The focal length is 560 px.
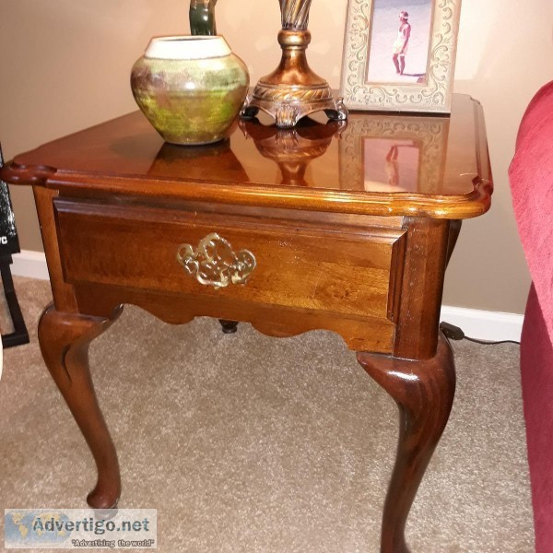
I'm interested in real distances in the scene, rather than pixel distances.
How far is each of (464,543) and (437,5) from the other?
91 cm

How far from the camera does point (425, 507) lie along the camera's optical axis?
988 mm

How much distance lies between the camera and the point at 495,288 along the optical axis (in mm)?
1401

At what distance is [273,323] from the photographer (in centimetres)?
71

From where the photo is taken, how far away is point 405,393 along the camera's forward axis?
678 mm

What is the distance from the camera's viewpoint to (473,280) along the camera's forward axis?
141 centimetres

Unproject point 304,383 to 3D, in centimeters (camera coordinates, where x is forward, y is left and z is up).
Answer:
(129, -6, -25)

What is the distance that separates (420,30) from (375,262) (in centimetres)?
57

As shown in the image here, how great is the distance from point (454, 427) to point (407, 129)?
0.64 metres

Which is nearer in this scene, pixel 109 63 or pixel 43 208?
pixel 43 208

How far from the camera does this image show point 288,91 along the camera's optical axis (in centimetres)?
88

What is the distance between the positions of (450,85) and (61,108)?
3.45 ft

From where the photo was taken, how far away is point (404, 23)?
988mm

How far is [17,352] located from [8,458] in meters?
0.40

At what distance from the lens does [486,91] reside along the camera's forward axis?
1211mm

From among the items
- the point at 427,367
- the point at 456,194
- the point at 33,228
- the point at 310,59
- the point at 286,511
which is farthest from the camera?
the point at 33,228

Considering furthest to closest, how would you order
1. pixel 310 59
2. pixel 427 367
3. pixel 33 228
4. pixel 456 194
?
pixel 33 228 > pixel 310 59 > pixel 427 367 > pixel 456 194

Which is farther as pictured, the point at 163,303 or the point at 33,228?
the point at 33,228

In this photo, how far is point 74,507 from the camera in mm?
985

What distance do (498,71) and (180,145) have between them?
0.77 meters

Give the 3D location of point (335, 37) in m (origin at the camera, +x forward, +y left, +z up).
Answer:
(1.24, -0.13, 0.53)

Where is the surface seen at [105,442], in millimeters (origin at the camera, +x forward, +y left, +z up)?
(914, 280, -272)
